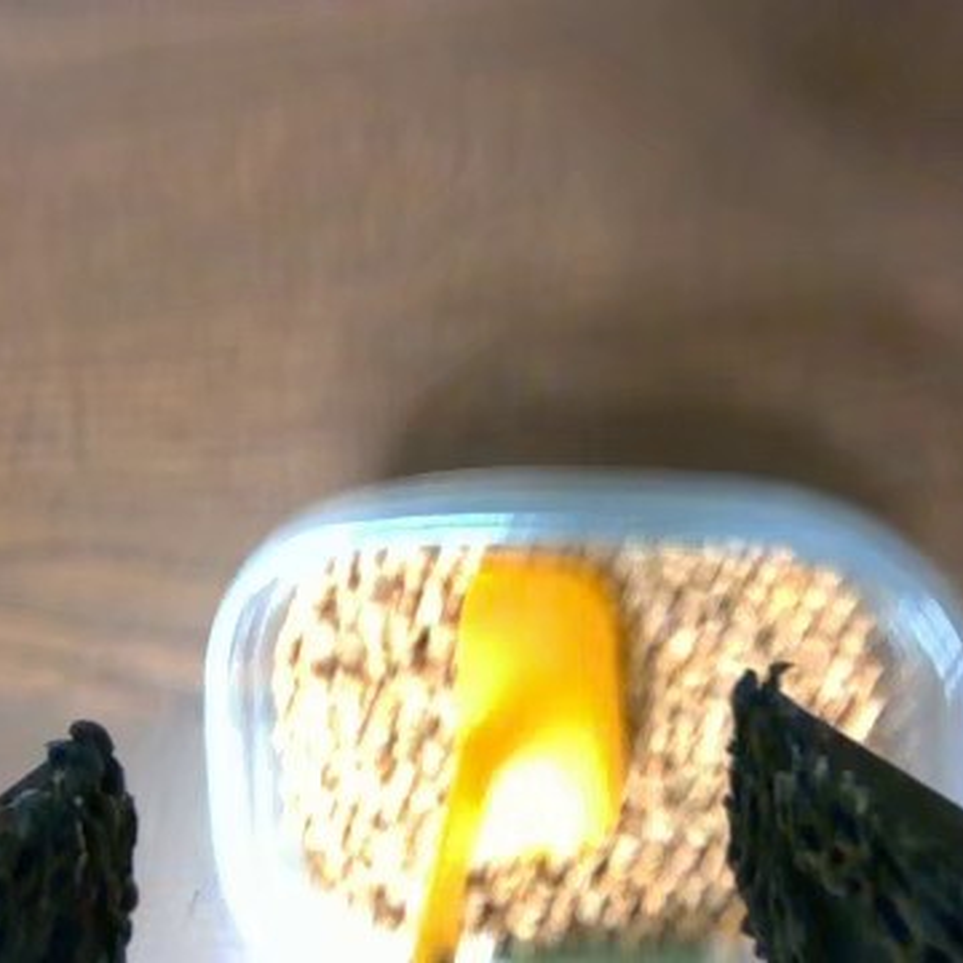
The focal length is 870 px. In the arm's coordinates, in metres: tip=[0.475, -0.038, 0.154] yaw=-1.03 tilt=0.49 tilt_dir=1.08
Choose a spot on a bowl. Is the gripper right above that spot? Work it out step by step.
Bowl: pixel (493, 506)
Spot straight below the gripper: (508, 644)
Gap right in the image ≈ -0.005 m
Gap up in the image ≈ 0.027 m
Image right, in the arm's axes = (cos(yaw), sin(yaw)) = (cos(-1.03), sin(-1.03)) = (0.515, -0.857)
Image up, in the arm's axes = (-sin(yaw), cos(yaw)) = (0.857, 0.515)
Move = gap right × image right + gap up × image up = -0.005 × (0.515, -0.857) + 0.027 × (0.857, 0.515) = (0.021, 0.018) m
Goal = tip + move = (0.475, -0.038) + (0.021, 0.018) = (0.496, -0.020) m
Length of the move = √(0.021² + 0.018²) = 0.028 m
Lined up (within 0.02 m)? 0.028 ≥ 0.02, so no
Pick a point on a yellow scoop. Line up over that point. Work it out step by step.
Yellow scoop: pixel (541, 739)
Spot straight below the gripper: (508, 644)
Gap right in the image ≈ 0.008 m
Gap up in the image ≈ -0.018 m
Image right, in the arm's axes = (cos(yaw), sin(yaw)) = (cos(-1.03), sin(-1.03)) = (0.515, -0.857)
Image up, in the arm's axes = (-sin(yaw), cos(yaw)) = (0.857, 0.515)
Move = gap right × image right + gap up × image up = 0.008 × (0.515, -0.857) + (-0.018) × (0.857, 0.515) = (-0.011, -0.016) m
Goal = tip + move = (0.475, -0.038) + (-0.011, -0.016) = (0.464, -0.054) m
Length of the move = √((-0.011)² + (-0.016)²) = 0.019 m
Lined up before the move (within 0.02 m)? 0.019 < 0.02, so yes
